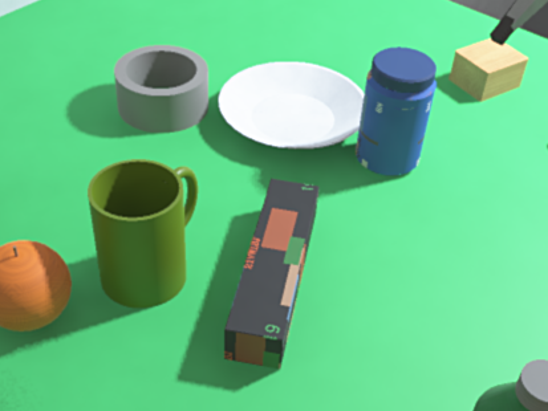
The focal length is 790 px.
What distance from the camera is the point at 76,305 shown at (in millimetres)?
671

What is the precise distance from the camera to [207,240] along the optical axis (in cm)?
73.7

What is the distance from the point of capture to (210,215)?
763 mm

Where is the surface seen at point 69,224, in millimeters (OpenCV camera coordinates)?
(-191, 18, 743)

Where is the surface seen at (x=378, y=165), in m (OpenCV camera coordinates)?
(0.107, -0.041, 0.808)

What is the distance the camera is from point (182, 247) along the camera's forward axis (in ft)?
2.170

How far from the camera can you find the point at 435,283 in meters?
0.711

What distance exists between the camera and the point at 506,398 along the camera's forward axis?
46.3cm

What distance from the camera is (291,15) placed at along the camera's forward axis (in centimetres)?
106.2

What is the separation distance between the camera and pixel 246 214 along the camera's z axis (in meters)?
0.767

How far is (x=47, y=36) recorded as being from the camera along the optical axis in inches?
38.95

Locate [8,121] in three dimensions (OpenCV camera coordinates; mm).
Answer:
(-284, -90, 857)
